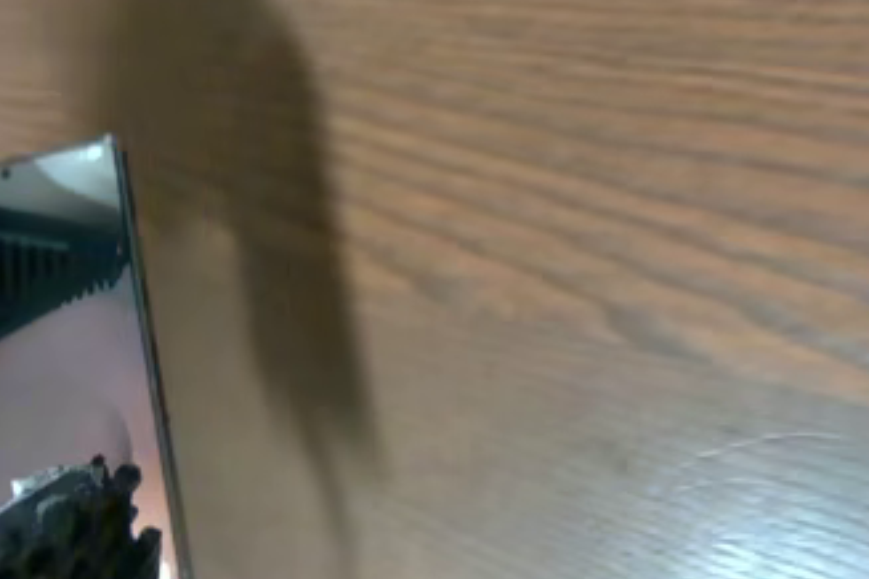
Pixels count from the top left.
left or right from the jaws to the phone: left
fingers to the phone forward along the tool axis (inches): 6.0
